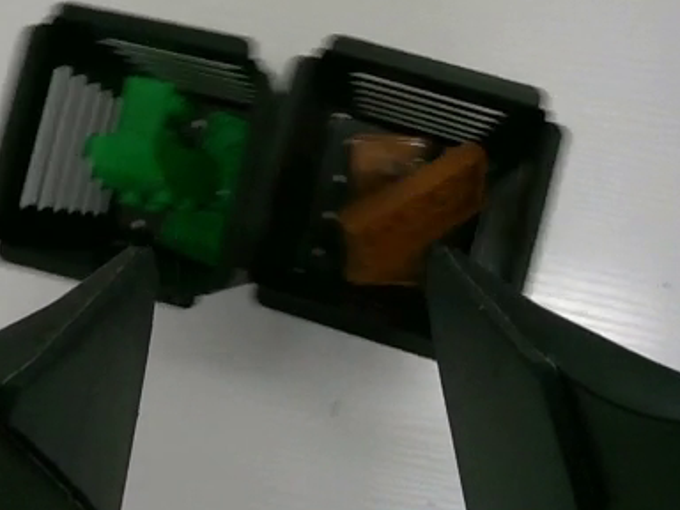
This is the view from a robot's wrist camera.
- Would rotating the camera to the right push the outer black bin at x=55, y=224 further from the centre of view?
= yes
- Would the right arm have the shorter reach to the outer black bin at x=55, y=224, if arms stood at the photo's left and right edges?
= no
